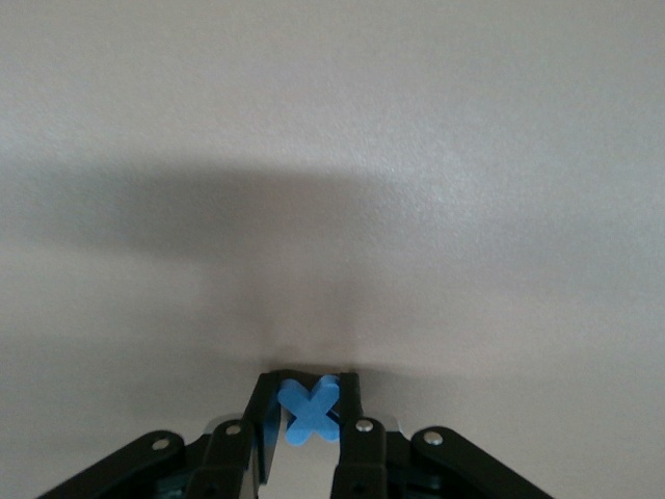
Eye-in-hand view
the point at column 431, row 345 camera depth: 15.9 cm.
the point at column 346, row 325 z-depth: 15.7 cm.
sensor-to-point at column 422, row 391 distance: 16.2 cm.
